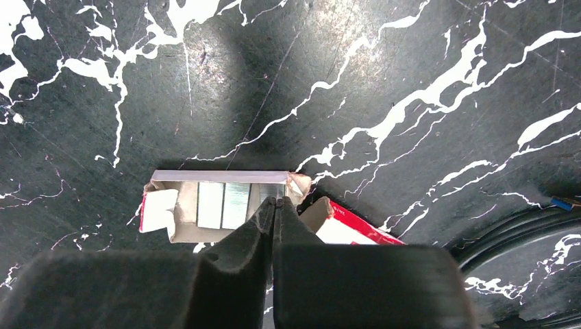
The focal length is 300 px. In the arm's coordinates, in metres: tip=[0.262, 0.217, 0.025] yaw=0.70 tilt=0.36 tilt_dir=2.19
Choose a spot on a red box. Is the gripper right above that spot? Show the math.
Red box: at (356, 229)
Spot straight below the gripper: (275, 188)
Offset right in the image ≈ 0.043 m
Offset up in the image ≈ -0.016 m
Image right, in the arm's axes = (cos(yaw), sin(yaw)) = (cos(0.70), sin(0.70)) = (0.765, 0.644)
Image up, in the arm's axes = (-sin(yaw), cos(yaw)) = (-0.644, 0.765)
Move = offset right × image right + offset up × image up = 0.043 × (0.765, 0.644) + (-0.016) × (-0.644, 0.765) = (0.043, 0.015) m
Target = tip + move = (0.262, 0.217) + (0.043, 0.015) = (0.305, 0.232) m
Length of the move = √(0.043² + 0.015²) = 0.046 m
Lined up (within 0.02 m)? 0.046 ≥ 0.02, so no
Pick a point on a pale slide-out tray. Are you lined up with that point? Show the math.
Pale slide-out tray: at (163, 209)
Spot straight below the gripper: (275, 188)
Offset right in the image ≈ -0.058 m
Offset up in the image ≈ -0.005 m
Image right, in the arm's axes = (cos(yaw), sin(yaw)) = (cos(0.70), sin(0.70)) = (0.765, 0.644)
Image up, in the arm's axes = (-sin(yaw), cos(yaw)) = (-0.644, 0.765)
Move = offset right × image right + offset up × image up = -0.058 × (0.765, 0.644) + (-0.005) × (-0.644, 0.765) = (-0.041, -0.041) m
Target = tip + move = (0.262, 0.217) + (-0.041, -0.041) = (0.221, 0.176) m
Length of the move = √((-0.041)² + (-0.041)²) = 0.058 m
Lined up (within 0.02 m)? 0.058 ≥ 0.02, so no
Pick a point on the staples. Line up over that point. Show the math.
Staples: at (236, 204)
Spot straight below the gripper: (275, 188)
Offset right in the image ≈ -0.021 m
Offset up in the image ≈ -0.006 m
Image right, in the arm's axes = (cos(yaw), sin(yaw)) = (cos(0.70), sin(0.70)) = (0.765, 0.644)
Image up, in the arm's axes = (-sin(yaw), cos(yaw)) = (-0.644, 0.765)
Move = offset right × image right + offset up × image up = -0.021 × (0.765, 0.644) + (-0.006) × (-0.644, 0.765) = (-0.012, -0.018) m
Target = tip + move = (0.262, 0.217) + (-0.012, -0.018) = (0.250, 0.199) m
Length of the move = √((-0.012)² + (-0.018)²) = 0.022 m
Already lined up (within 0.02 m)? 0.022 ≥ 0.02, so no
